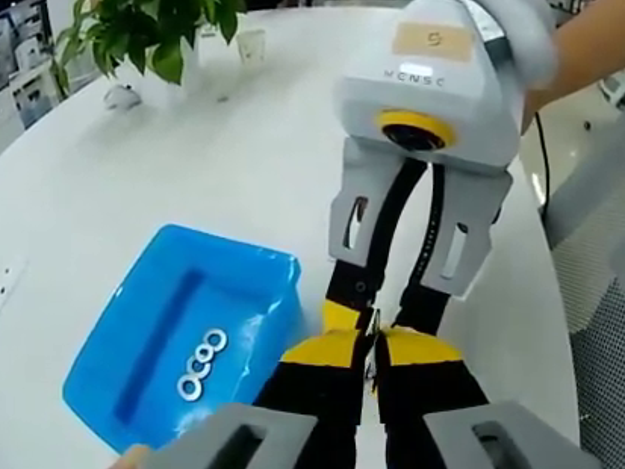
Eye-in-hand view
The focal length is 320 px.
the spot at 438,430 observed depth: 5.2 cm
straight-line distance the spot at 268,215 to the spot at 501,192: 23.2 cm
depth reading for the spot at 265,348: 18.7 cm
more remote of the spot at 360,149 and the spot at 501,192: the spot at 360,149
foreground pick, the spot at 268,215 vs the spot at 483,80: the spot at 483,80
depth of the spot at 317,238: 29.2 cm
